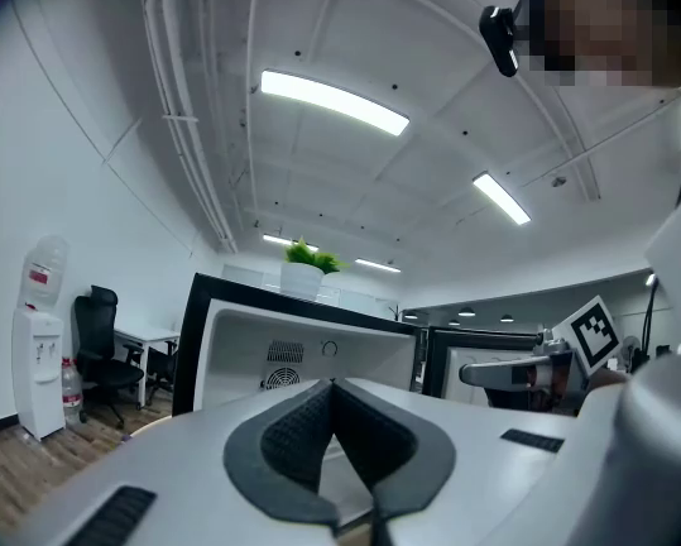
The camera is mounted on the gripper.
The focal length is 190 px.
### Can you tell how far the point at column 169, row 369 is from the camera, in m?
about 1.461 m

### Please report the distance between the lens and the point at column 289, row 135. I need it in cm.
about 231.8 cm

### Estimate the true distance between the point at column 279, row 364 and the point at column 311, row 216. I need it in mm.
about 4040 mm

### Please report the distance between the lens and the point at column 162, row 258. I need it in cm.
about 207.9 cm

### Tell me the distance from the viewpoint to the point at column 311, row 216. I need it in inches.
about 162.2 in

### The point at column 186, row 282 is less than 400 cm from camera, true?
yes

